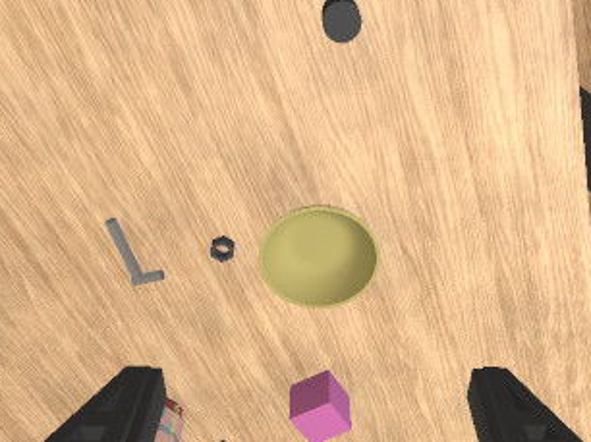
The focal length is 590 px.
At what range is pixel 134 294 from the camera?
0.468 meters

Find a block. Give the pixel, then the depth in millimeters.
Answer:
[319,408], 474 millimeters

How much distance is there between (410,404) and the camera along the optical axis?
52.4 cm

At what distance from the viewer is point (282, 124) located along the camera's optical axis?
39.8 cm

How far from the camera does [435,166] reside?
1.344 feet

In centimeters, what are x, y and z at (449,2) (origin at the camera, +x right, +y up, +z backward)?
(9.2, 13.0, -35.8)

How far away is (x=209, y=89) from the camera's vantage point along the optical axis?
388 mm

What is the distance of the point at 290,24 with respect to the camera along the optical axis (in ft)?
1.205

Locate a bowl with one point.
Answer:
(319,257)

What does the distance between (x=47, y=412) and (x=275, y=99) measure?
0.350m

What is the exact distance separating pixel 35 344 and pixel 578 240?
43.6 cm

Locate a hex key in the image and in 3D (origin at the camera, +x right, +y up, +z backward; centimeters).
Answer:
(130,257), at (-11.9, -2.7, -44.3)

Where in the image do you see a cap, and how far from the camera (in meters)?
(340, 18), 0.341 meters

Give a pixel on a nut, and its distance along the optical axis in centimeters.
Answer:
[223, 253], 44.5 centimeters

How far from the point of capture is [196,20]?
14.49 inches

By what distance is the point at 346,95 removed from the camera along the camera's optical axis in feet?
1.270

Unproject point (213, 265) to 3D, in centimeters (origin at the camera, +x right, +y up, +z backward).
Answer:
(-6.1, -3.4, -45.3)
